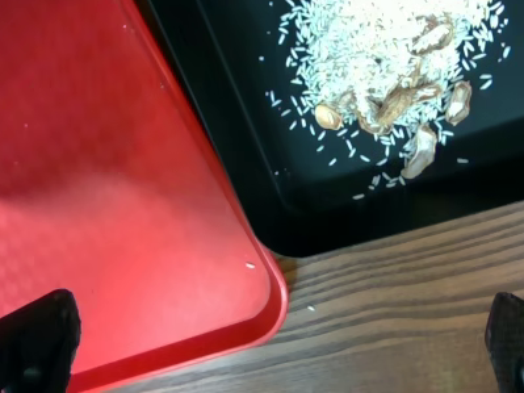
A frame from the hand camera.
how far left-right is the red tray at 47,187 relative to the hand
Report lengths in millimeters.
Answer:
It comes to 173 mm left.
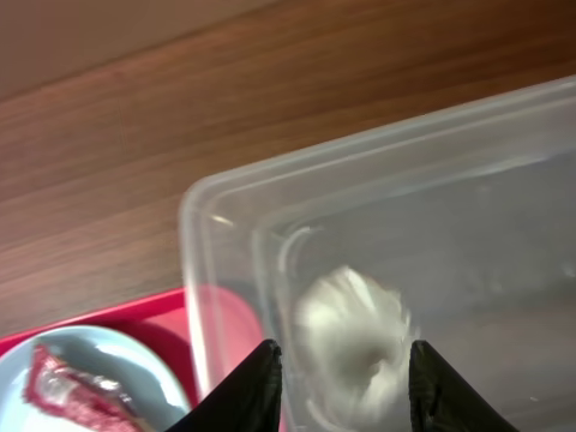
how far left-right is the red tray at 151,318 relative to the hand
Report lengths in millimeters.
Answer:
It comes to 147 mm left.
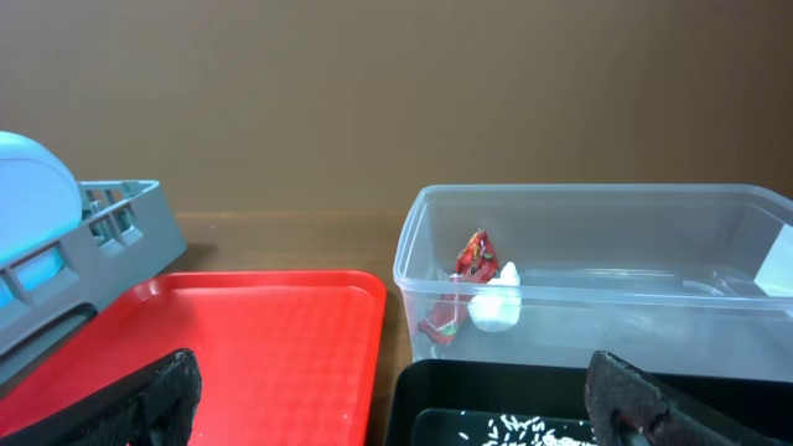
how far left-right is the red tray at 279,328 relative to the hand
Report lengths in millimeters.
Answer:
It comes to 113 mm left.
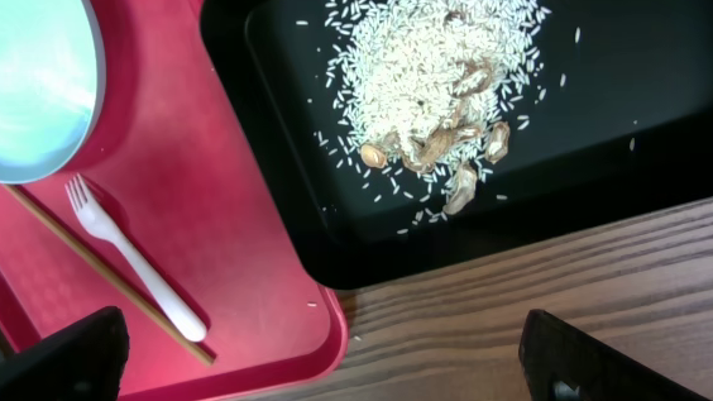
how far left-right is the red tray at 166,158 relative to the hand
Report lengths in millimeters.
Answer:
It comes to 112 mm left.
